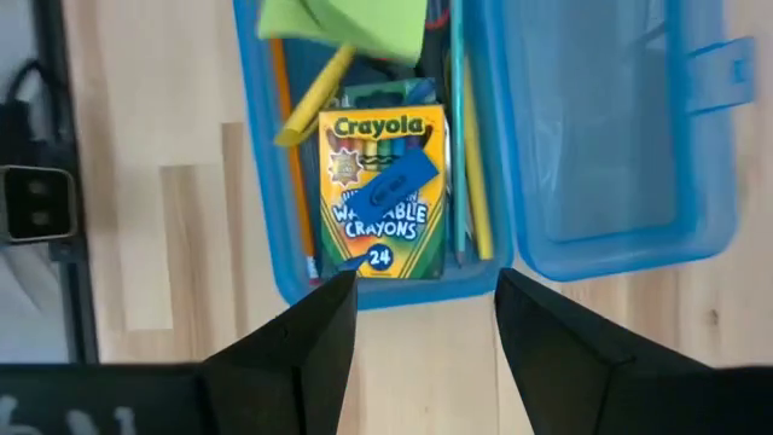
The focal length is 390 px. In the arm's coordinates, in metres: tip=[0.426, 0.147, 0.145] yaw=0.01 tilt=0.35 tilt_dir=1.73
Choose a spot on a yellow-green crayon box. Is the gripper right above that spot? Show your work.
Yellow-green crayon box: pixel (404, 232)
Where the gripper would land: (420, 247)
Gap right in the picture ≈ -0.009 m
Gap up in the picture ≈ 0.008 m
Picture right, in the arm's axes = (cos(yaw), sin(yaw)) = (cos(0.01), sin(0.01)) = (1.000, 0.010)
Picture up, in the arm's axes = (-sin(yaw), cos(yaw)) = (-0.010, 1.000)
Move = gap right × picture right + gap up × picture up = -0.009 × (1.000, 0.010) + 0.008 × (-0.010, 1.000) = (-0.009, 0.008) m
New position = tip + move = (0.426, 0.147) + (-0.009, 0.008) = (0.417, 0.155) m
Length of the move = √((-0.009)² + 0.008²) = 0.012 m
Lined up (within 0.02 m)? 0.012 < 0.02, so yes
